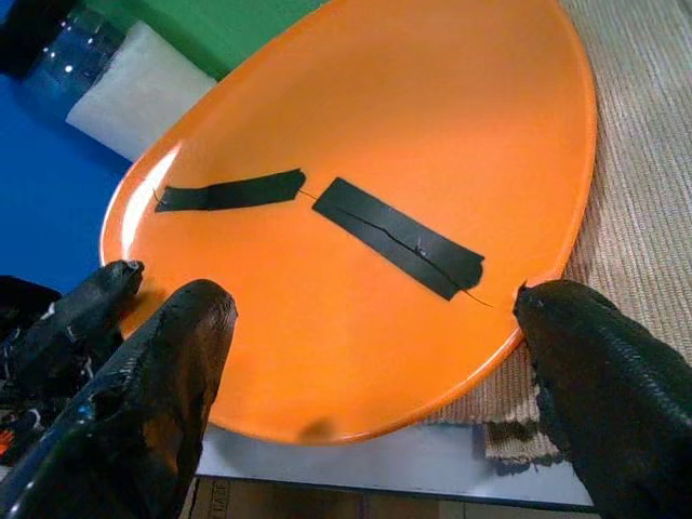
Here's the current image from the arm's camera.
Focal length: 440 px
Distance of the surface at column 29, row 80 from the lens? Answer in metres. 0.339
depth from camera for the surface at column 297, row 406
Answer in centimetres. 13.9
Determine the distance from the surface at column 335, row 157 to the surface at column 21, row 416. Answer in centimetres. 18.1
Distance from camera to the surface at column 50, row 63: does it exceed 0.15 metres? yes
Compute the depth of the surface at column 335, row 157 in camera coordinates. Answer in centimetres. 19.7
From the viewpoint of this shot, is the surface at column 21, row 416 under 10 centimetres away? no
